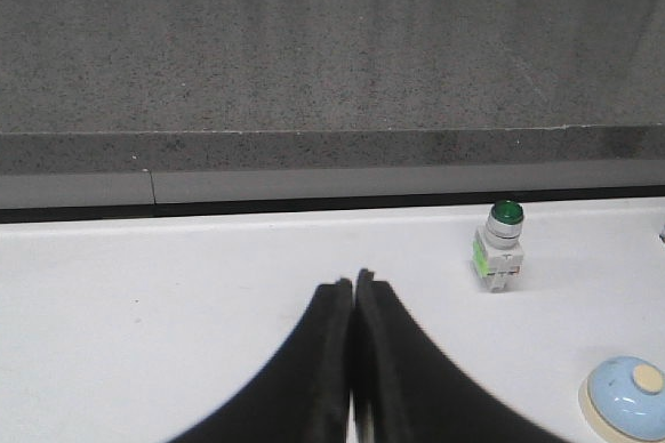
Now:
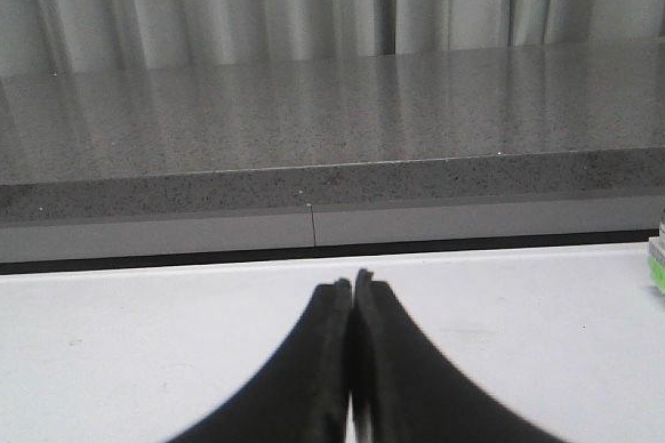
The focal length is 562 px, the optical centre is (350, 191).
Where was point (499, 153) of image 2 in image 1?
[352, 127]
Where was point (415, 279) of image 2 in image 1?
[261, 245]
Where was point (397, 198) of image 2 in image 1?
[244, 165]
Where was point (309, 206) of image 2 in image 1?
[145, 171]
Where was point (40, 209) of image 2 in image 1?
out of view
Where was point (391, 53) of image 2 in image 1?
out of view
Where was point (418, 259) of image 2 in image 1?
[266, 222]
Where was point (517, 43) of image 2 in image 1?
out of view
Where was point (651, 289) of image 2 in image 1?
[472, 264]
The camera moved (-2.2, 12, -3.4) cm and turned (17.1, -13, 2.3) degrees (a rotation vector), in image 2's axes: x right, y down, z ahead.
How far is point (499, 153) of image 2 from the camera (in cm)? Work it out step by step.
In image 1: (352, 127)
Lens distortion: small
With the camera's turn undone = (352, 127) rotated by (-17.1, 13, -2.3) degrees = (484, 295)
Shift in y = 295 − 153 = 142 px
Pixels from centre = 295 − 191 = 104 px
Depth = (focal length × move down − pixels from centre × move ahead) ÷ shift = (562 × 12 − 104 × (-3.4)) ÷ 142 = (6744 − (-353.6)) ÷ 142 = 7097.6 ÷ 142 = 50.0 cm
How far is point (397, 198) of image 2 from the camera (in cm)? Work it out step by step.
In image 1: (244, 165)
Lens distortion: small
With the camera's turn undone = (244, 165) rotated by (-17.1, 13, -2.3) degrees = (375, 337)
Shift in y = 337 − 198 = 139 px
Pixels from centre = 337 − 191 = 146 px
Depth = (focal length × move down − pixels from centre × move ahead) ÷ shift = (562 × 12 − 146 × (-3.4)) ÷ 139 = (6744 − (-496.4)) ÷ 139 = 7240.4 ÷ 139 = 52.1 cm
